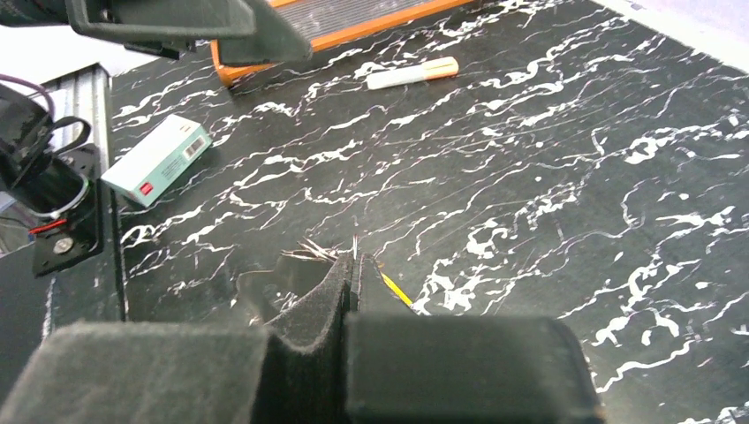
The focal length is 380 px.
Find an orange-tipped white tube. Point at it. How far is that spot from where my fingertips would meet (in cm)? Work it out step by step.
Where the fingertips would meet: at (354, 261), depth ≈ 14.9 cm
Orange-tipped white tube: at (441, 68), depth ≈ 48.8 cm
Forward = object depth - fingertip depth = 48.8 - 14.9 = 33.9 cm
Right of the fingertips ≈ 9.2 cm
Down from the fingertips ≈ -20.6 cm
Distance = √(forward² + right² + down²) = √(33.9² + 9.2² + (-20.6)²) = 40.7 cm
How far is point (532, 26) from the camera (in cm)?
53.8
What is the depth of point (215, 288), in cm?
36.0
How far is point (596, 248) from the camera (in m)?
0.33
